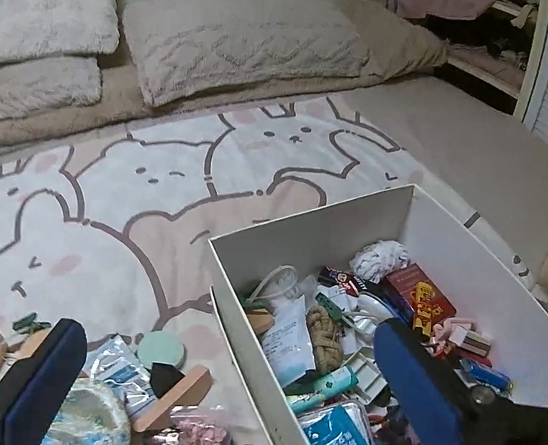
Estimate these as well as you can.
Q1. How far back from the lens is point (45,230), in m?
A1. 0.441 meters.

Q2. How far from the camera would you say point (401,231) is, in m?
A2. 0.437 meters.

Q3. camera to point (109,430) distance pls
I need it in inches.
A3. 8.9 inches.

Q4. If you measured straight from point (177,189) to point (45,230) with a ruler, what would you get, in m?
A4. 0.223 meters.

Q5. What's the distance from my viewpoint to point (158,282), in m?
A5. 0.400 meters.

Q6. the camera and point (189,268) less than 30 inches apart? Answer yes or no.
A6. Yes.

